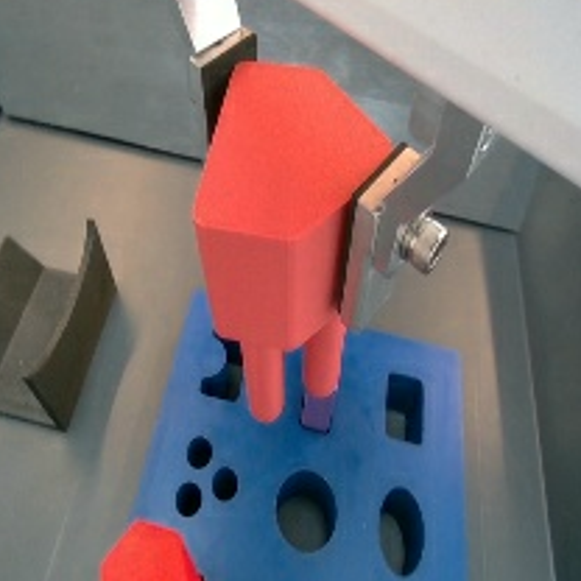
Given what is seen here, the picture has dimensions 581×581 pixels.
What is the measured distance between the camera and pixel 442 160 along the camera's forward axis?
0.323ft

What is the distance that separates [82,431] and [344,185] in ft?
1.099

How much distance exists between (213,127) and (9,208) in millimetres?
430

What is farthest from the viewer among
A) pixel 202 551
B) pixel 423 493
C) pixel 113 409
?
pixel 113 409

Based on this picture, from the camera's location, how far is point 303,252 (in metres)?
0.113

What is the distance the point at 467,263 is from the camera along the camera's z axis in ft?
1.560

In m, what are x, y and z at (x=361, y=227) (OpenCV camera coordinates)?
(0.018, -0.012, 0.116)

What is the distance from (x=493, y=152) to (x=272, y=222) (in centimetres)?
45.4

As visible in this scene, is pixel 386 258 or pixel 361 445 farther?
pixel 361 445

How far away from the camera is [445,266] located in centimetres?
47.2

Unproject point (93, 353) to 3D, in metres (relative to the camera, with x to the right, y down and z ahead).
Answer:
(-0.185, 0.044, 0.399)

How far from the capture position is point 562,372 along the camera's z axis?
38.4 centimetres

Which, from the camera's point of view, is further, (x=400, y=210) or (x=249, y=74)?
(x=249, y=74)

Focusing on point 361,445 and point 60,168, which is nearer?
point 361,445

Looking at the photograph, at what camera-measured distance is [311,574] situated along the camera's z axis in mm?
282

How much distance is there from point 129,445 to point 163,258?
0.154 meters

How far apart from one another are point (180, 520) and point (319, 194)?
0.239m

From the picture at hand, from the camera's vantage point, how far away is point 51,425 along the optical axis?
14.24 inches

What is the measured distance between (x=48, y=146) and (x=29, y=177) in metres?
0.042

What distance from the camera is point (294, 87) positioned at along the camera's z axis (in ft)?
0.449

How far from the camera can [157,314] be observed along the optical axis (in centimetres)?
42.3

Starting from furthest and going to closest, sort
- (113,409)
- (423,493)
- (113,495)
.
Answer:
(113,409), (113,495), (423,493)

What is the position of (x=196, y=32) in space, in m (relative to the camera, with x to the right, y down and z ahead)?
(-0.030, -0.062, 0.139)
